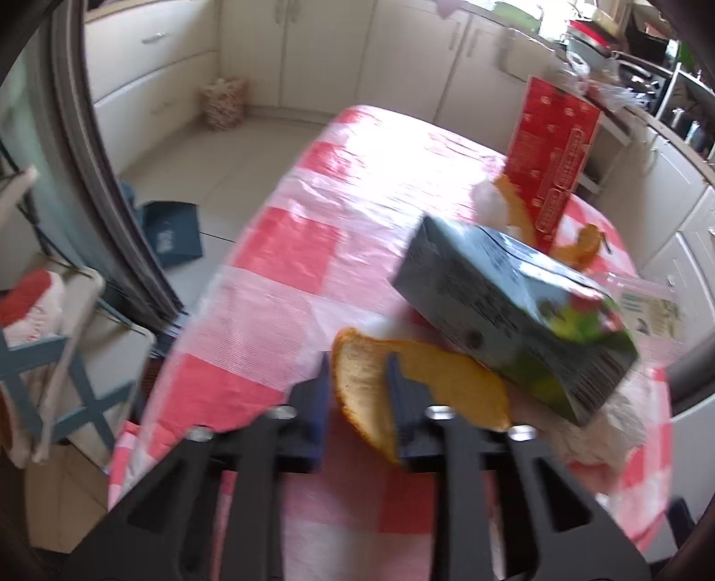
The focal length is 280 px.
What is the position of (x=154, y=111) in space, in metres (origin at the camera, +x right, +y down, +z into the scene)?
(-0.784, -0.698, 0.681)

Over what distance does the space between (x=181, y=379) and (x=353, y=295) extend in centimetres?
10.0

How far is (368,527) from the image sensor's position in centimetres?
8.5

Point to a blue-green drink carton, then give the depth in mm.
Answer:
[513,304], 97 mm

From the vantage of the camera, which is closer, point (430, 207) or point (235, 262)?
point (235, 262)

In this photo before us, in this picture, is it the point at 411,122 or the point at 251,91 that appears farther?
the point at 251,91

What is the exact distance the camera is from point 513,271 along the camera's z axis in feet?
0.341

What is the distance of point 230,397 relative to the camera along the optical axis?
0.107m

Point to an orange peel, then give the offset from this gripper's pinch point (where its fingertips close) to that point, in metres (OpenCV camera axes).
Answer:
[463, 387], offset (0.047, 0.008, -0.022)

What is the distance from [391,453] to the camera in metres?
0.084

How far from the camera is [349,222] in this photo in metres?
0.180

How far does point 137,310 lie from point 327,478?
0.582m

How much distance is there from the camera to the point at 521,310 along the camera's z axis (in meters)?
0.096

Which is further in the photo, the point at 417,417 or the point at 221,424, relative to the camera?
the point at 221,424

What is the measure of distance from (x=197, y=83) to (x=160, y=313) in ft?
3.502

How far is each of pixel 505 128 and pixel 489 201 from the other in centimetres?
110.9

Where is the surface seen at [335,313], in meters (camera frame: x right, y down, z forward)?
(-0.010, 0.012, 0.142)

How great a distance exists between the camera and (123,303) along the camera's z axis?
428 millimetres

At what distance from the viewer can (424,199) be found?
0.214m
